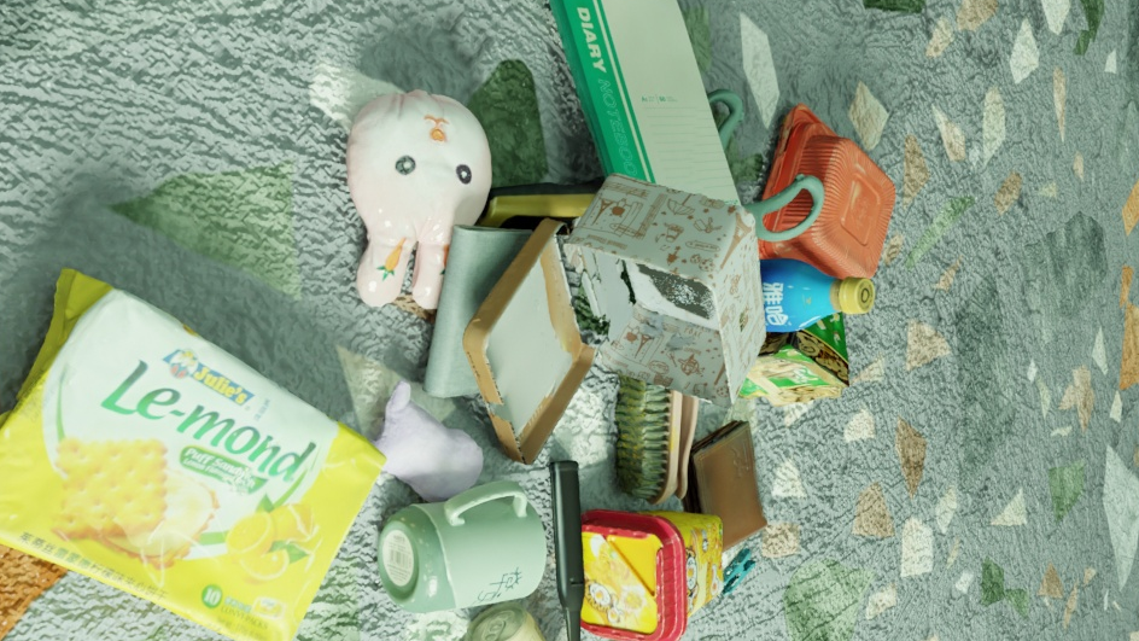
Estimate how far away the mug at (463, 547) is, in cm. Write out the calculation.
Opposite edges: (378, 546), (547, 546)
Physical size parallel to the image plane ≈ 12.8 cm
Size in the image = 547 - 378 = 169 px
Focal length ≈ 1110 px
Depth = focal length × physical size / size in the image = 1110 × 12.8 / 169 = 84.1 cm
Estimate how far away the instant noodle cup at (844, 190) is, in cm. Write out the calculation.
Opposite edges: (805, 105), (764, 258)
Physical size parallel to the image plane ≈ 16.6 cm
Size in the image = √((805 - 764)² + (258 - 105)²) = 158 px
Depth = focal length × physical size / size in the image = 1110 × 16.6 / 158 = 116.6 cm
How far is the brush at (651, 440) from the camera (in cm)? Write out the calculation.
Opposite edges: (656, 385), (656, 504)
Physical size parallel to the image plane ≈ 10.9 cm
Size in the image = 504 - 385 = 119 px
Depth = focal length × physical size / size in the image = 1110 × 10.9 / 119 = 101.7 cm
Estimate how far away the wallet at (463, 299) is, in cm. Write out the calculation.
Opposite edges: (493, 227), (437, 397)
Physical size parallel to the image plane ≈ 13.9 cm
Size in the image = √((493 - 437)² + (397 - 227)²) = 179 px
Depth = focal length × physical size / size in the image = 1110 × 13.9 / 179 = 86.2 cm
